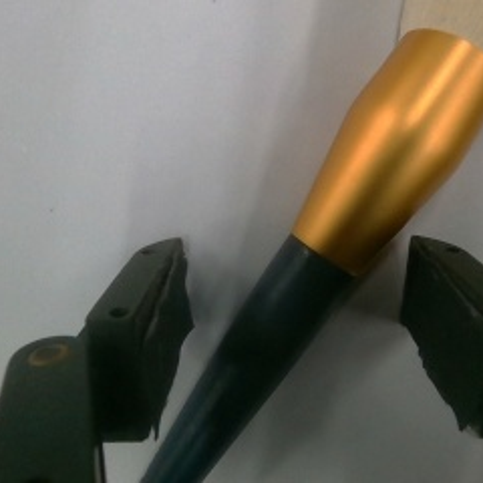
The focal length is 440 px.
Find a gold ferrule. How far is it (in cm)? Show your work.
Position in the image: (423, 105)
Edge pixels: (324, 255), (466, 42)
Apparent size = √((466 - 324)² + (255 - 42)²) = 256 px
Actual size ≈ 4.5 cm
Distance = focal length · actual size / apparent size = 440 · 4.5 / 256 = 7.7 cm
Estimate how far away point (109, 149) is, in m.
0.10
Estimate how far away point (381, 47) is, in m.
0.10
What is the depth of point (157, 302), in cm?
7.4
